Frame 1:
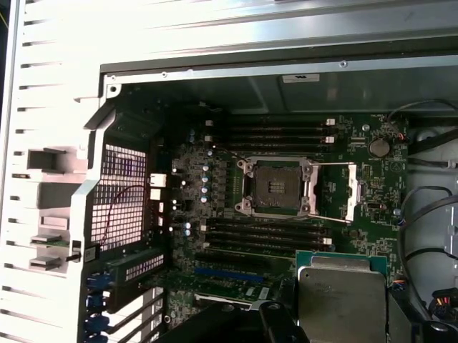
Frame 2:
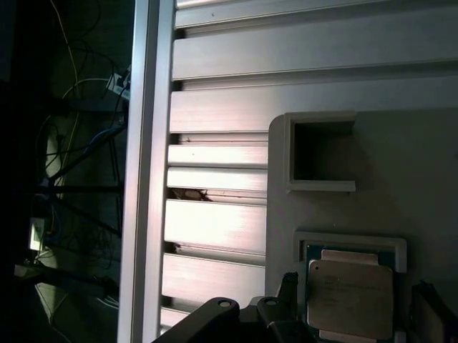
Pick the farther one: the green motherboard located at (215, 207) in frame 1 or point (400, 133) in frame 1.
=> the green motherboard located at (215, 207) in frame 1
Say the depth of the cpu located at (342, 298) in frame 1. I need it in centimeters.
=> approximately 13.8 centimetres
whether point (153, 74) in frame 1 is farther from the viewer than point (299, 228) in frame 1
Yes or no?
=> no
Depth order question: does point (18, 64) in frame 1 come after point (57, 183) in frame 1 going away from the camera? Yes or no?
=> yes
